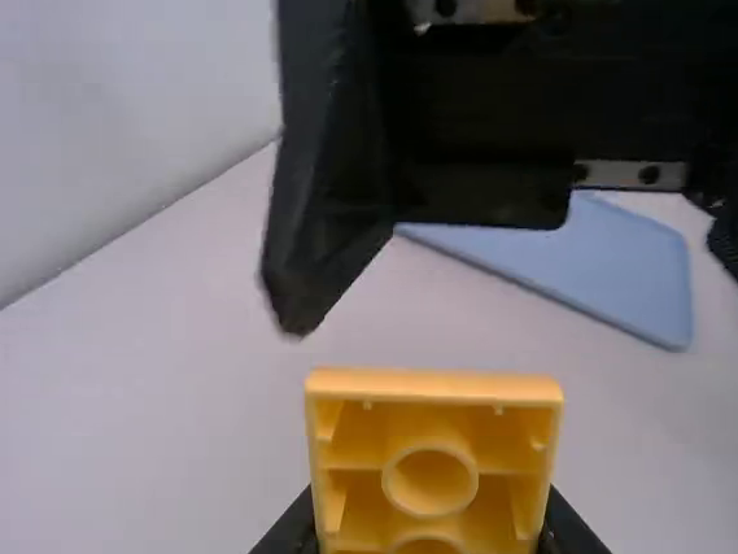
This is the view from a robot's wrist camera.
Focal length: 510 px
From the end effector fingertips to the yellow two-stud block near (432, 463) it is 2.2 centimetres.
